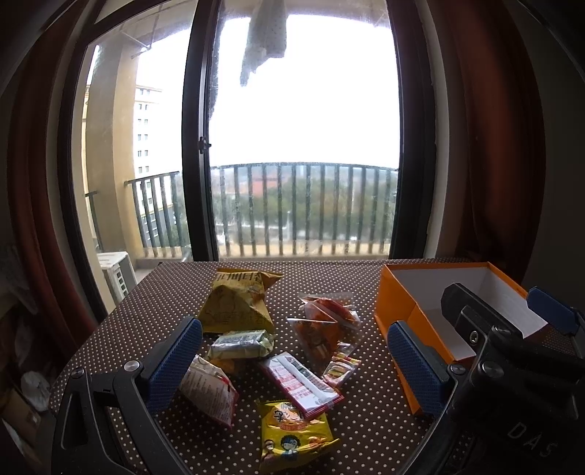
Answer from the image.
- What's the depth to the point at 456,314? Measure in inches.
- Depth: 3.4 inches.
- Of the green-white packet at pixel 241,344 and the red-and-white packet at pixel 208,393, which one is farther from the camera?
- Probably the green-white packet.
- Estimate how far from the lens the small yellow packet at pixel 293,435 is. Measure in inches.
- Close to 7.3 inches.
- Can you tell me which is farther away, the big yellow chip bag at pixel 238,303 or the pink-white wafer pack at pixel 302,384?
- The big yellow chip bag is farther.
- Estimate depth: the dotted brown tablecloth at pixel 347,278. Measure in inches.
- Estimated at 22.0 inches.
